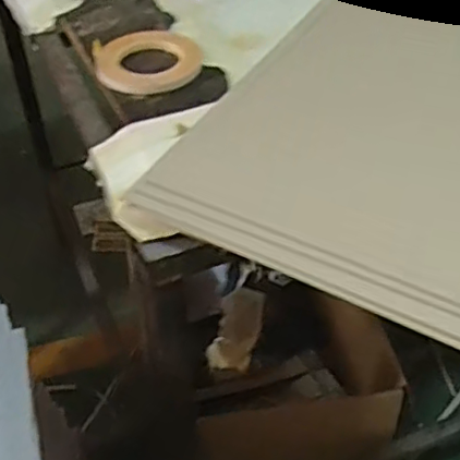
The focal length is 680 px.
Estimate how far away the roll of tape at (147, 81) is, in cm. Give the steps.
Edge pixels: (94, 70), (202, 52)
True span: about 13.3 cm
Span in the image = sqrt((202 - 94)^2 + (70 - 52)^2) = 109 px
Distance = focal length * true span / span in the image = 680 * 13.3 / 109 = 83.0 cm
